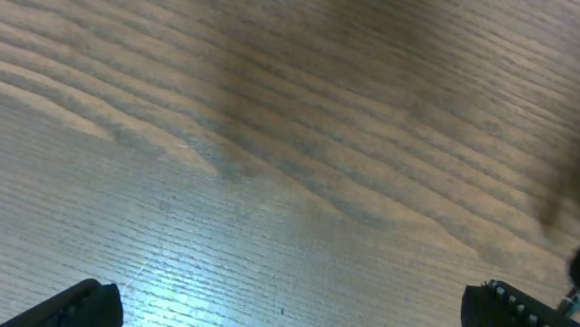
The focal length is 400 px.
measured depth of the point at (280, 74) (millimeters) = 224
the point at (336, 303) observed depth (millimeters) = 227
the point at (48, 17) depth estimate (millimeters) = 213
the point at (86, 68) camera distance (millimeters) = 215
true distance the point at (280, 74) to the point at (157, 246) (millimeters) = 117
true distance the point at (28, 173) to the point at (48, 17) (millimeters) = 85
the point at (28, 173) distance to camera (millimeters) = 213
